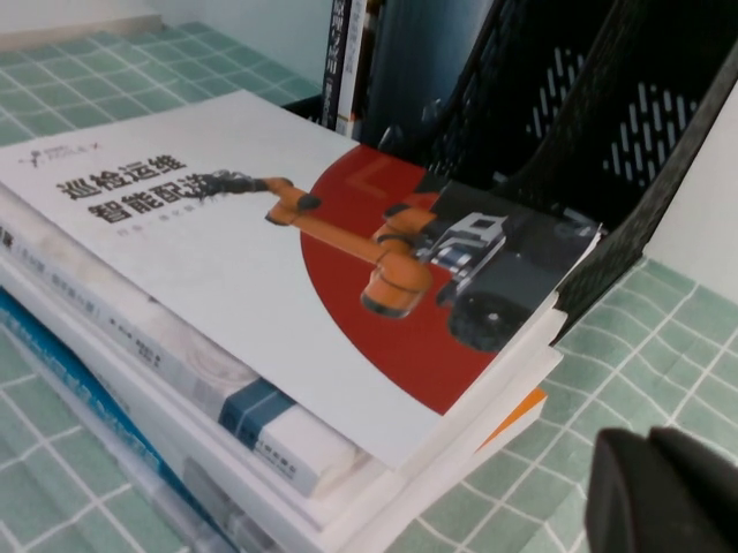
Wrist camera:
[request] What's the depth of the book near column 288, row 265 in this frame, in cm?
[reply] 36.0
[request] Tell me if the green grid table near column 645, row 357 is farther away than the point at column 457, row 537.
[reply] Yes.
